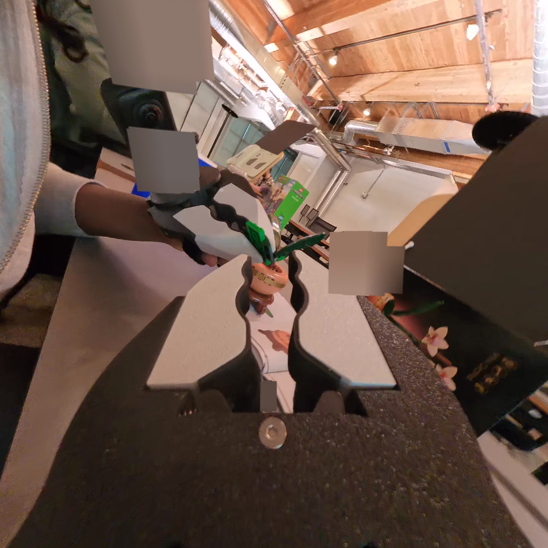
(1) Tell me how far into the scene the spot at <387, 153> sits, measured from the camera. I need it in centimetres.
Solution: 421.2
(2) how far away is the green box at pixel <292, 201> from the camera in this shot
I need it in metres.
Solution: 1.062
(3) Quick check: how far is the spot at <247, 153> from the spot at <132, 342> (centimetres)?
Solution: 139.4
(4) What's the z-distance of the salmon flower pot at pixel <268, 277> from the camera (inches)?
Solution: 13.7
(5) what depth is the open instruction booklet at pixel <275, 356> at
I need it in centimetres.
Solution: 28.1
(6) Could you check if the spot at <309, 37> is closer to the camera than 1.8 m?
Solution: no
